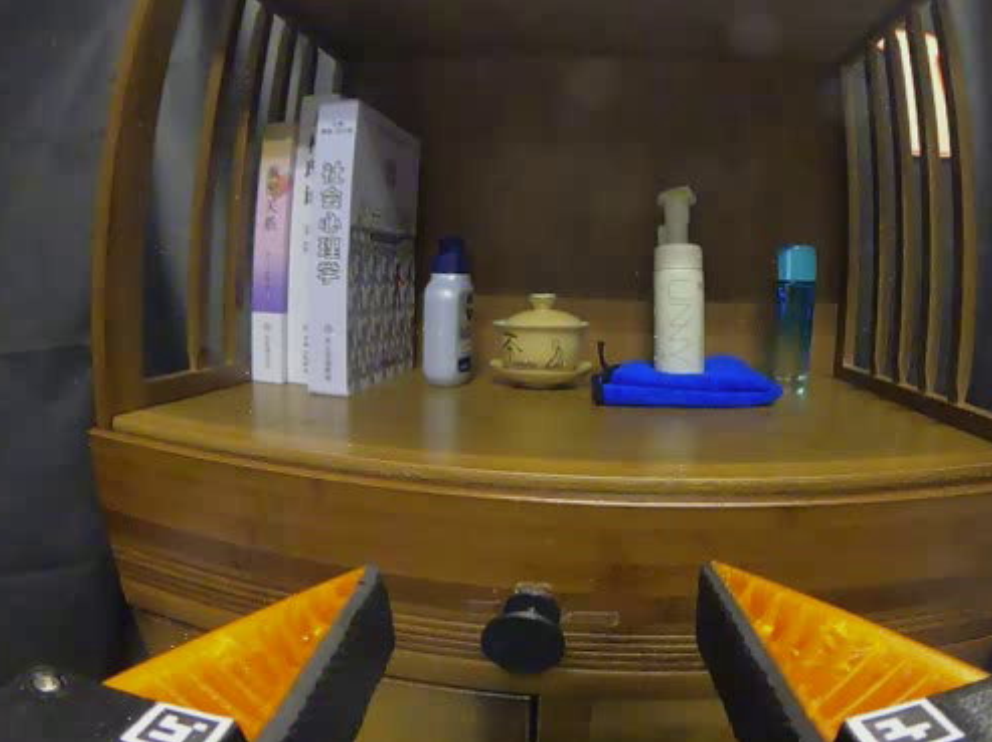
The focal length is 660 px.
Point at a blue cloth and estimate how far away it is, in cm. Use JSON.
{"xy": [636, 385], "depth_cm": 48.6}
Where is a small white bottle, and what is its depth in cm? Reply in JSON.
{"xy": [449, 288], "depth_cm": 54.9}
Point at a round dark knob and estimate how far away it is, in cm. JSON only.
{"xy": [520, 636], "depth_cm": 25.0}
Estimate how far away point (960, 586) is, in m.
0.26
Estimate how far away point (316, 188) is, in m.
0.49
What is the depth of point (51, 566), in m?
0.69
